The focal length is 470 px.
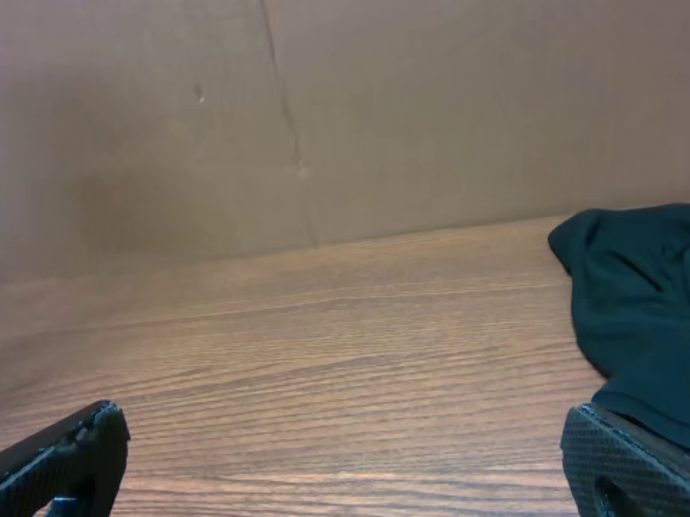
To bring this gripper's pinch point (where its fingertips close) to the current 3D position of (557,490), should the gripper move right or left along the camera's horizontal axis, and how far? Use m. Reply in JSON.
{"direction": "right", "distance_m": 0.124}

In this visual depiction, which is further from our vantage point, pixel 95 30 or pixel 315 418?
pixel 95 30

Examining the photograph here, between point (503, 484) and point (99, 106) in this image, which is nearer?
point (503, 484)

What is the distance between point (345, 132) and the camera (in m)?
0.57

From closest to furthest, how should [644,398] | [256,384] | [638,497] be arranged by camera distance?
[638,497] → [644,398] → [256,384]

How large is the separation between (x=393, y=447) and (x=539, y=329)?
0.17 meters

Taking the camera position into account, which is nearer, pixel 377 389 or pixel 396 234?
pixel 377 389

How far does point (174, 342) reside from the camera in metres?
0.49

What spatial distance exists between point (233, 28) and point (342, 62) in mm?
129

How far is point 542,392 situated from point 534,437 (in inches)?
1.70

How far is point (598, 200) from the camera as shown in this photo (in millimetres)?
592

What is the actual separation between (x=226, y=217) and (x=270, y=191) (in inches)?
3.04

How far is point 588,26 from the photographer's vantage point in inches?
19.50

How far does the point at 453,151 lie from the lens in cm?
57.4

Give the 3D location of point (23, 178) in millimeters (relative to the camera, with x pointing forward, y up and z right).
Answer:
(641, 111, -447)

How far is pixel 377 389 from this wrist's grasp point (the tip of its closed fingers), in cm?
28.8

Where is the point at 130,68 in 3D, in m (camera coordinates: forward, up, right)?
(0.553, 0.228, -0.257)

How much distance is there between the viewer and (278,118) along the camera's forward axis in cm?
57.0

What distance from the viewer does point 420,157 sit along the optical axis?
0.58 metres

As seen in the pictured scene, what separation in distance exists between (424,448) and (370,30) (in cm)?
43.0

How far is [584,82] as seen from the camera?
0.52 m

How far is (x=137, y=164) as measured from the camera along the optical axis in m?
0.61

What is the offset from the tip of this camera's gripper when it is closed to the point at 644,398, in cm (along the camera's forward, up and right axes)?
(18.0, -4.9, 17.9)

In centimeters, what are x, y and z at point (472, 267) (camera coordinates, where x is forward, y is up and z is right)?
(52.3, -1.0, 14.3)

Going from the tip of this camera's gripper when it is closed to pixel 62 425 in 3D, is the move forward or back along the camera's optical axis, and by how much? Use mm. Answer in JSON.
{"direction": "back", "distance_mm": 17}

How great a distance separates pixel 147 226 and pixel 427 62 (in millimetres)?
437

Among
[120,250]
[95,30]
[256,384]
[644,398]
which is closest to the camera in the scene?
[644,398]
